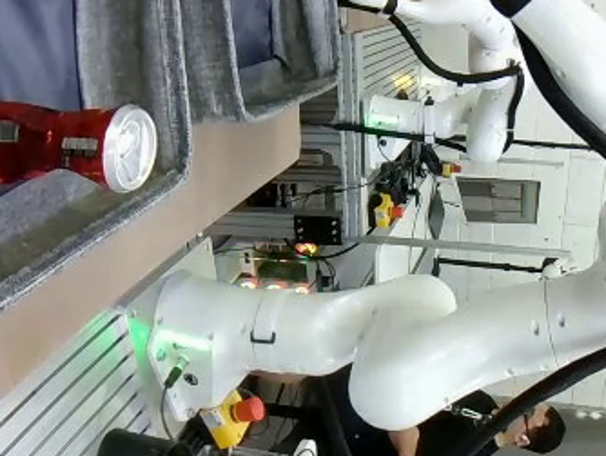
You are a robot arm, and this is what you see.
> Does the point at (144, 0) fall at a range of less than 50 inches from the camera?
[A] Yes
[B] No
A
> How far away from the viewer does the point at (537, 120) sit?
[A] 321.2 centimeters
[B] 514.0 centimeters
A
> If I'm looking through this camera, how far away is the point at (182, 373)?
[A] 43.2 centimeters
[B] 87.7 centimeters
B
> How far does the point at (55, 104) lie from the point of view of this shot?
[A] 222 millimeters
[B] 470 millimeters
B
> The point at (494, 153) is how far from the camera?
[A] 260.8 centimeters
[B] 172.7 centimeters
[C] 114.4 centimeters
B
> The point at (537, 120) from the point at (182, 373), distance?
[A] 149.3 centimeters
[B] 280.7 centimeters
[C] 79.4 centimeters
B
